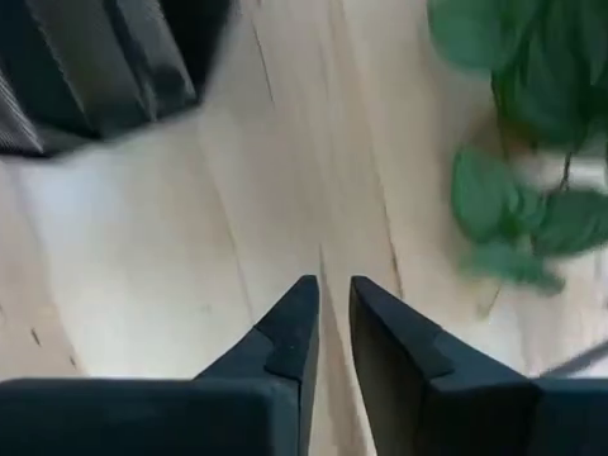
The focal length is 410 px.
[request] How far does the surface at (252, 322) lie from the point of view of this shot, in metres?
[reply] about 0.229m
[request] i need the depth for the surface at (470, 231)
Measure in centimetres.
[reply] about 23.3cm
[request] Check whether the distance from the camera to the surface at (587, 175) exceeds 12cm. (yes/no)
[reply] yes
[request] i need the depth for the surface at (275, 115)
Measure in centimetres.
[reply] about 22.3cm
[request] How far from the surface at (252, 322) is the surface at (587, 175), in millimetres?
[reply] about 248mm
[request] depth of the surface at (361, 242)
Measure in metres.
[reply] about 0.245m
